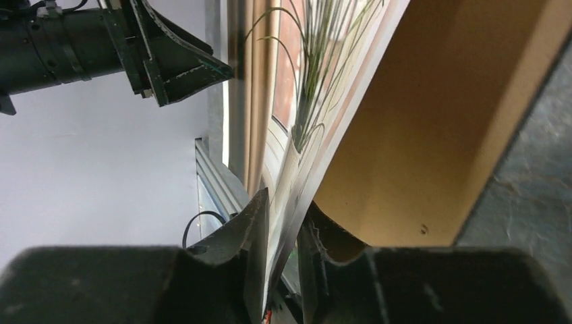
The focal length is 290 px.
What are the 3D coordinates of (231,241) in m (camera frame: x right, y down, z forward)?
(-0.015, 0.022, 0.082)

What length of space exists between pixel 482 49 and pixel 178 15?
45.2 cm

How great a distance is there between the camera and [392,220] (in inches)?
6.30

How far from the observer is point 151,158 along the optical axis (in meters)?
0.542

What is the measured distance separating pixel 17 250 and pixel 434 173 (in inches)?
25.78

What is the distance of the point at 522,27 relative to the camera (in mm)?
98

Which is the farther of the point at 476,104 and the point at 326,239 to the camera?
the point at 476,104

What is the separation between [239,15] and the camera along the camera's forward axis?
0.291m

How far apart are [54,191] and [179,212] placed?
0.720 feet

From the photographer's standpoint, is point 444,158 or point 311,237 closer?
point 311,237

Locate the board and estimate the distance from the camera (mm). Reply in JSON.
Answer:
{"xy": [432, 121], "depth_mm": 131}

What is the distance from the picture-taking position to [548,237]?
102 millimetres

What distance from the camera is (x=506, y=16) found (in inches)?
3.97

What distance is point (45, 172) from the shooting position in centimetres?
46.5

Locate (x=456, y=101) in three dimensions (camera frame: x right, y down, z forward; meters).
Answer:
(0.071, -0.026, 0.120)

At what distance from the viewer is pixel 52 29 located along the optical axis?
235 mm

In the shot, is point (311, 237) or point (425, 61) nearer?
point (311, 237)

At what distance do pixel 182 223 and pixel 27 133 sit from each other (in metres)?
0.316
